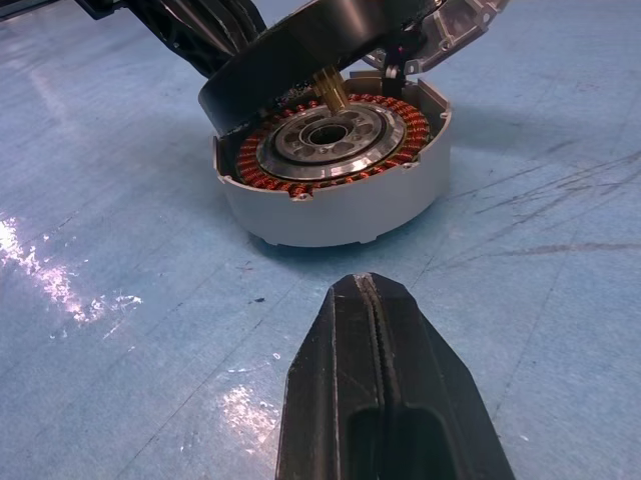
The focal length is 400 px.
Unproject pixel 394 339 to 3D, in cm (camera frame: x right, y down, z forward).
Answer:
(1.4, 1.8, 7.0)

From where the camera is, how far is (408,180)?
13.1cm

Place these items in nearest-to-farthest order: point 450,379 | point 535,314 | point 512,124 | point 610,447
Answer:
point 450,379
point 610,447
point 535,314
point 512,124

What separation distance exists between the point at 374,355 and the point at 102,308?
128 millimetres

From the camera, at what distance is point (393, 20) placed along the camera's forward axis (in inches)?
4.66

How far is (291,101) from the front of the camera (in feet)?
0.639

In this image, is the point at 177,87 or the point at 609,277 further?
the point at 177,87

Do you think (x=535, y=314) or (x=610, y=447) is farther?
(x=535, y=314)

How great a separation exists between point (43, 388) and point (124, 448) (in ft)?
0.143

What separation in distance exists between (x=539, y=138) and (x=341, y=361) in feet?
0.531

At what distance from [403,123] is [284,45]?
62 millimetres

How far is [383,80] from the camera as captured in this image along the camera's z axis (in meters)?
0.182

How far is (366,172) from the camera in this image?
5.58 inches

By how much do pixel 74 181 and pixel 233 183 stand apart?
0.151 m

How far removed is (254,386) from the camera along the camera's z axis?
12.0 centimetres

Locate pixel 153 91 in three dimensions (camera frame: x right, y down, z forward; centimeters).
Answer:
(-13.1, -12.1, 32.1)

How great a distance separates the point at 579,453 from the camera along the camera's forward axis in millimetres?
93

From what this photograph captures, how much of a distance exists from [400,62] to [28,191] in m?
0.227

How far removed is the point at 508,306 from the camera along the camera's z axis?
0.400 ft

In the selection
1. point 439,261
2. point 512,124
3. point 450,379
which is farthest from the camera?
point 512,124

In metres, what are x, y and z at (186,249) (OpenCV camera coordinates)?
(-0.055, 0.004, 0.171)

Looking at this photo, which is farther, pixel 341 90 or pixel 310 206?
pixel 341 90

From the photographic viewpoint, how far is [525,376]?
107 millimetres
